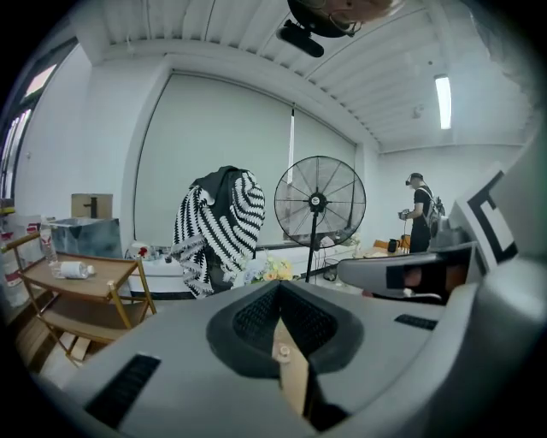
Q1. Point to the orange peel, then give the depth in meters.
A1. I can't answer that: there isn't an orange peel in the photo.

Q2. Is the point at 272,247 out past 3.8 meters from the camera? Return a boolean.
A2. false

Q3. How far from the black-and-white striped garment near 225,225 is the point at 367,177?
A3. ~2.84 meters

